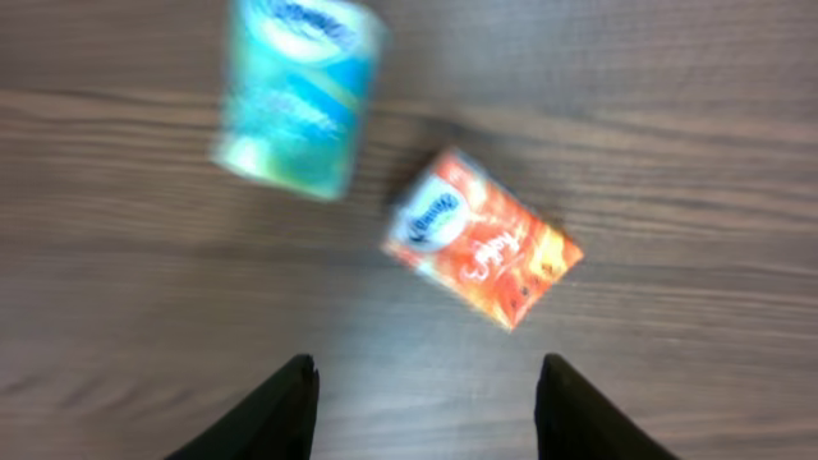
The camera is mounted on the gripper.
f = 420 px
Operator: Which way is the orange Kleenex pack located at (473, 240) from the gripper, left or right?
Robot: right
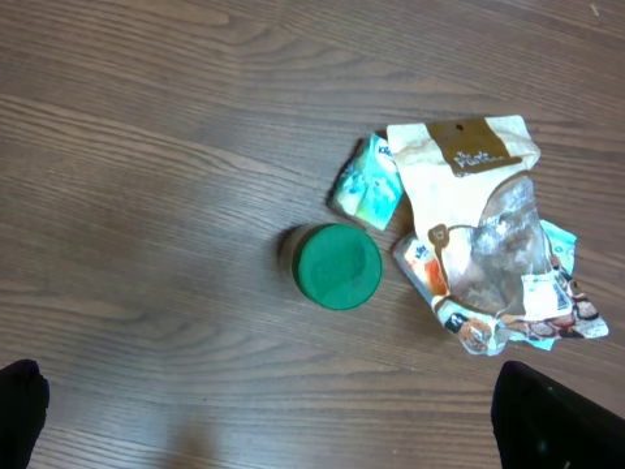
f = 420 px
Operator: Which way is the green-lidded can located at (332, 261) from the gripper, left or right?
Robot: right
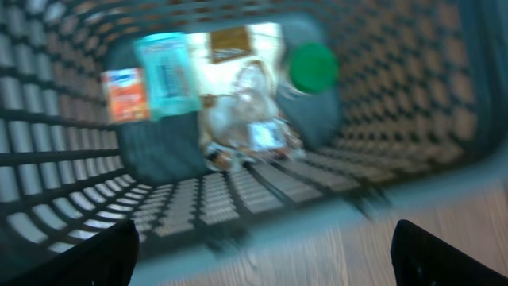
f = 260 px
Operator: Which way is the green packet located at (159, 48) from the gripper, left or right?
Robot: left
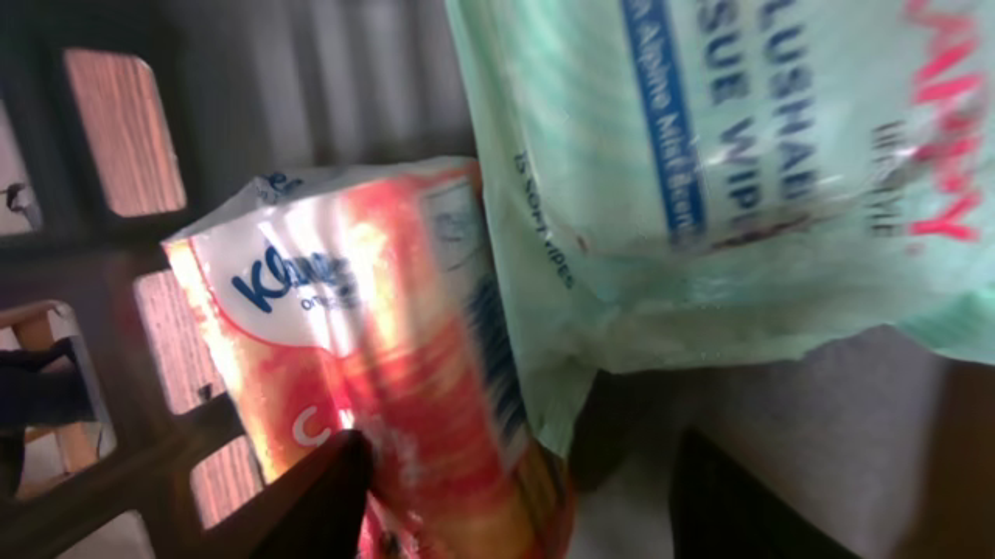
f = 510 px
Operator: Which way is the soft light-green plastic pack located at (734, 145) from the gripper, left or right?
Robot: right
